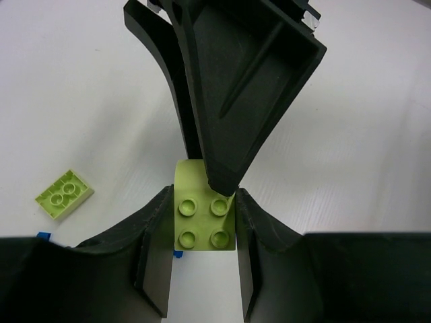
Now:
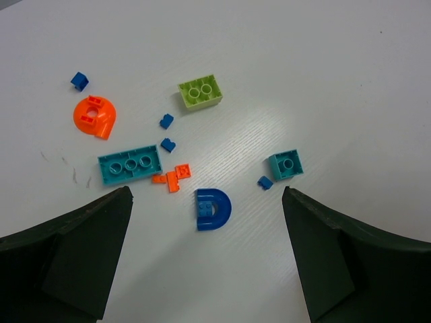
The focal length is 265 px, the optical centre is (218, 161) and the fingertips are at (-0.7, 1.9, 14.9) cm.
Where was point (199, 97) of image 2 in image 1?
[64, 201]
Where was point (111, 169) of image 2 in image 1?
out of view
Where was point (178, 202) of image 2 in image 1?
out of view
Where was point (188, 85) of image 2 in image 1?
[48, 193]
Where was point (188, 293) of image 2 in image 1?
out of view
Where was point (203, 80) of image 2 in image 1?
[62, 180]
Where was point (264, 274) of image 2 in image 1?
out of view
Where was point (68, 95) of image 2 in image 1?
out of view
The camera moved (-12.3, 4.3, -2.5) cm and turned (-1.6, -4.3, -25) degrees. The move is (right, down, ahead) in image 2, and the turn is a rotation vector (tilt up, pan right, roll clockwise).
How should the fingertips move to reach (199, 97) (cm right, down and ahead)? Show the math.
Same point in image 1: (64, 201)
Lens distortion: small
Without the rotation = (64, 201) rotated by (1.6, 4.3, 25) degrees = (88, 130)
Parallax in x = 88 - 199 = -111 px
Pixels from centre = 88 - 218 = -130 px
Depth = (focal length × move right - pixels from centre × move ahead) / parallax = (265 × (-12.3) - (-130) × (-2.5)) / (-111) = (-3259.5 - 325) / (-111) = -3584.5 / (-111) = 32.3 cm
Right of the camera = (x - centre x) × depth / focal length = (199 - 218) × 32.3 / 265 = -2.3 cm
Down from the camera = (y - centre y) × depth / focal length = (97 - 161) × 32.3 / 265 = -7.8 cm
From the fingertips = (right, down, depth) - fingertips = (-2.3, -7.8, 32.3) - (-0.7, 1.9, 14.9) = (-1.6, -9.7, 17.4) cm
Is that point where the fingertips would close? no
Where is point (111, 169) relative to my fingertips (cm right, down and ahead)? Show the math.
Same point in image 1: out of view, so can't triangulate
Depth by eye ≈ 28.2 cm
Right of the camera = (x - centre x) × depth / focal length = (111 - 218) × 28.2 / 265 = -11.4 cm
Down from the camera = (y - centre y) × depth / focal length = (169 - 161) × 28.2 / 265 = 0.9 cm
From the fingertips = (right, down, depth) - fingertips = (-11.4, 0.9, 28.2) - (-0.7, 1.9, 14.9) = (-10.7, -1.0, 13.3) cm
Is that point where the fingertips would close? no
